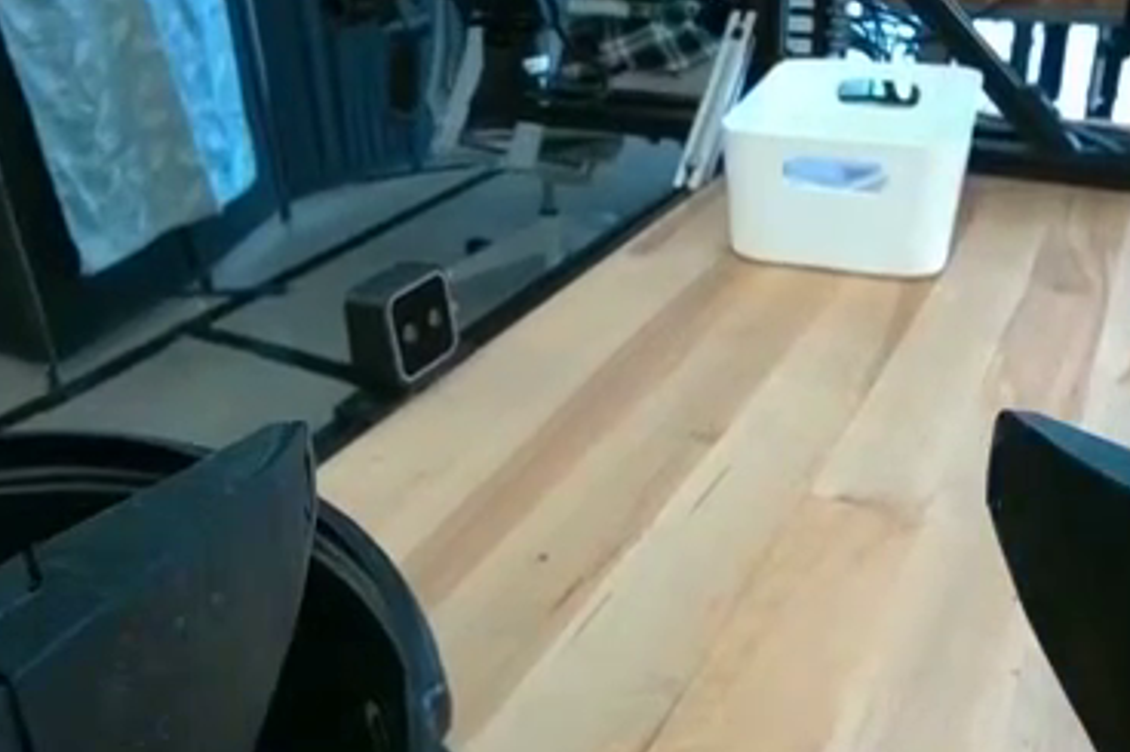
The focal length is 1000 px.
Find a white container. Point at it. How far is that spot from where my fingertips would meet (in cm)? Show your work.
Where the fingertips would meet: pixel (679, 479), depth: about 10.9 cm
White container: pixel (849, 170), depth: about 54.4 cm
Forward = object depth - fingertip depth = 54.4 - 10.9 = 43.5 cm
Right of the fingertips: about 13.5 cm
Down from the fingertips: about -9.4 cm
Total distance = sqrt(forward^2 + right^2 + down^2) = sqrt(43.5^2 + 13.5^2 + (-9.4)^2) = 46.5 cm
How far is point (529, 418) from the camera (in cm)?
45.1
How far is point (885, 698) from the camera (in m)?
0.297
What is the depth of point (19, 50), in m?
1.976
